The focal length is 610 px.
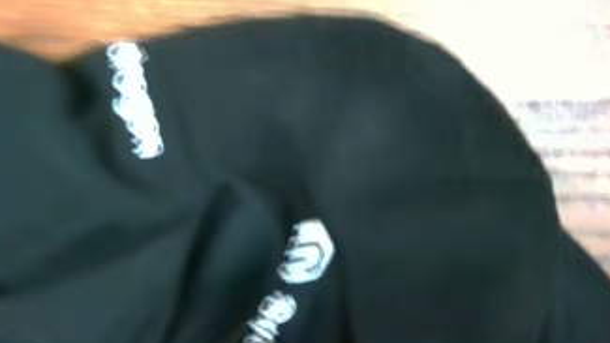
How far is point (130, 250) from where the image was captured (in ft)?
0.809

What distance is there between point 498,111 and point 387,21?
2.09 inches

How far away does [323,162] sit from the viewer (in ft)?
0.770

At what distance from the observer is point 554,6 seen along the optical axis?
22.5cm

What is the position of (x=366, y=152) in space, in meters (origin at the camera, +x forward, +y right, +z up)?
(0.231, 0.022, 0.007)

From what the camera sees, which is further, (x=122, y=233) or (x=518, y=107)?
(x=122, y=233)

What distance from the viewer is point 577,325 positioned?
213mm

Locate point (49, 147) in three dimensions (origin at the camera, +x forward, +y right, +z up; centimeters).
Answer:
(25.4, -11.0, 1.1)

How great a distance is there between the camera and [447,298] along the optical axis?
224 millimetres

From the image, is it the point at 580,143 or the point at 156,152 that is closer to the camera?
the point at 580,143

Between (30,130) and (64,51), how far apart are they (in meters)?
0.038

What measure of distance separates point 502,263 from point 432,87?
67 mm

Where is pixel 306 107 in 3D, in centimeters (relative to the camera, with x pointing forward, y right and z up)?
(23.5, 0.0, 2.5)

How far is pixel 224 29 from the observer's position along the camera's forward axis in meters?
0.243

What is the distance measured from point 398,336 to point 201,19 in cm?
14.7

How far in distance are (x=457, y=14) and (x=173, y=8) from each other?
0.114 metres

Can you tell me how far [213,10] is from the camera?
248 millimetres

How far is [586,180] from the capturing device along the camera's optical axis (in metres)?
0.221

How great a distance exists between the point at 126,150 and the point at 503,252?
15.1 centimetres

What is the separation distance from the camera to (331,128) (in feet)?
0.765
